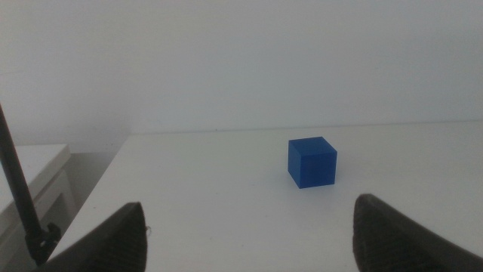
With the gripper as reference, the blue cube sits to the right.
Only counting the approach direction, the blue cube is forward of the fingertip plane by 30.6 cm.
